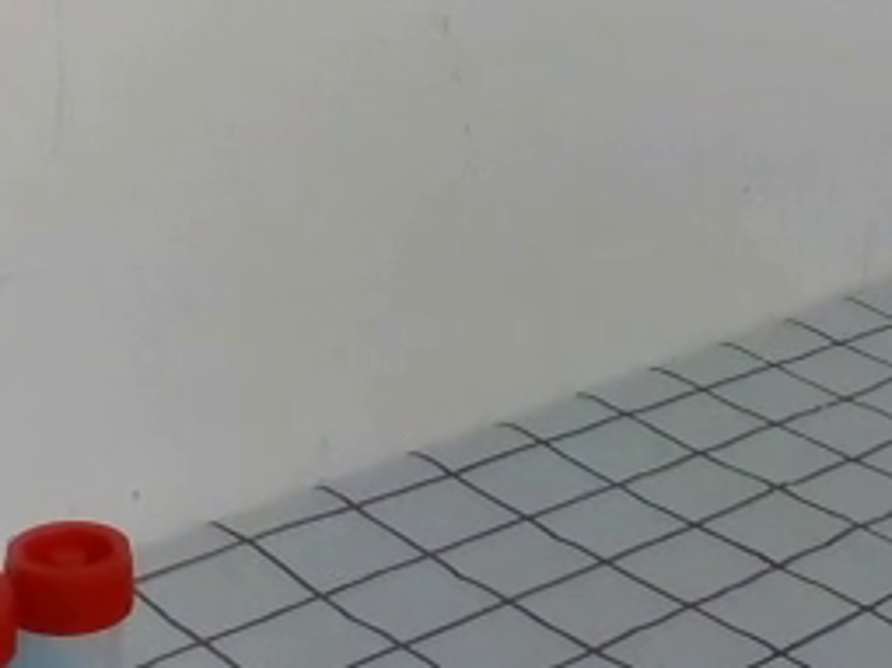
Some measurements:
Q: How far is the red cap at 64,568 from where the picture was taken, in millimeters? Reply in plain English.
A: The red cap at 64,568 is at a depth of 479 mm.
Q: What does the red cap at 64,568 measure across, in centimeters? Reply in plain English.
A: Measured across, the red cap at 64,568 comes to 2.6 cm.
